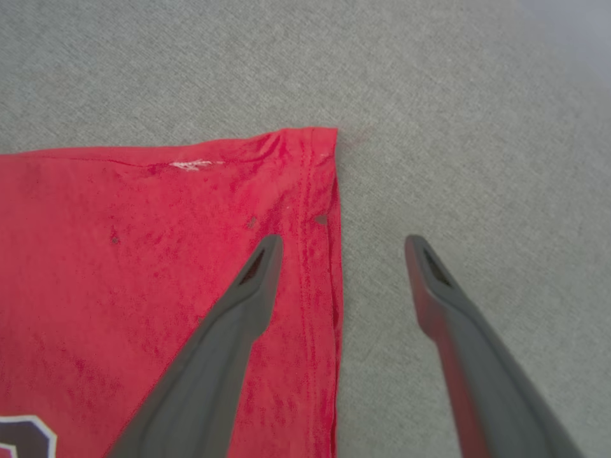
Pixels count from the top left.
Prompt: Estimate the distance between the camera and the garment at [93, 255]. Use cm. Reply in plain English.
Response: Close to 17.7 centimetres.

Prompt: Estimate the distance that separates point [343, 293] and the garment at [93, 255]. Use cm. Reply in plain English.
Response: That's roughly 13.7 centimetres.

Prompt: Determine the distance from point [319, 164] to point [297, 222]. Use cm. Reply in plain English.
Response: Roughly 3.5 centimetres.

